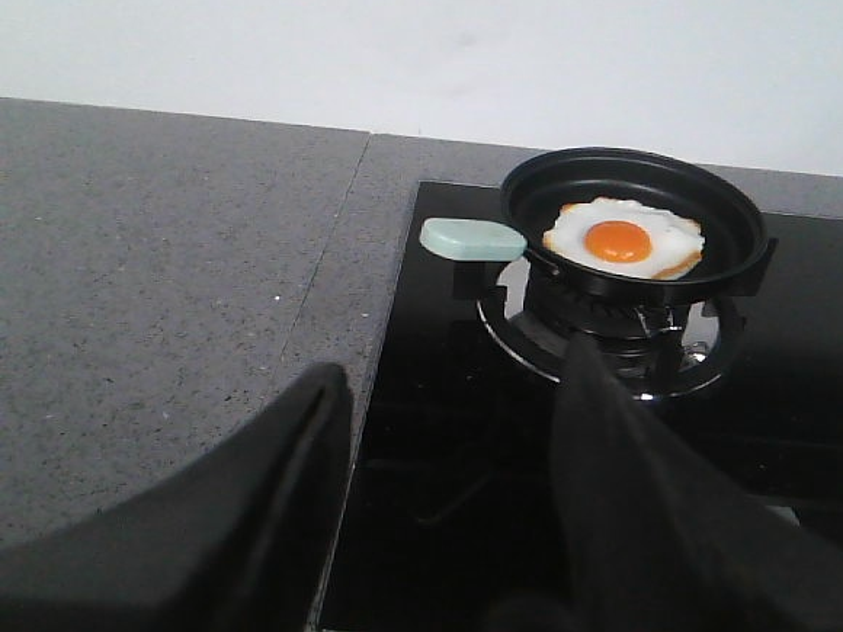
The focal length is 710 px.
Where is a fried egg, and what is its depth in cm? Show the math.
Position in the image: (618, 237)
Opposite edges: (554, 224), (701, 251)
Apparent size = √((701 − 554)² + (251 − 224)²) = 149 px
Physical size ≈ 9.1 cm
Distance from the camera = focal length × physical size ÷ apparent size = 710 × 9.1 ÷ 149 = 43.4 cm
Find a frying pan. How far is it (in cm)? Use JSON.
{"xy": [554, 179], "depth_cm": 50.1}
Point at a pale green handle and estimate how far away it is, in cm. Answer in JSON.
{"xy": [457, 240], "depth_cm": 34.8}
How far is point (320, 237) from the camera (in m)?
0.556
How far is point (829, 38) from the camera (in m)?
0.640
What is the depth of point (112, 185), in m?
0.599
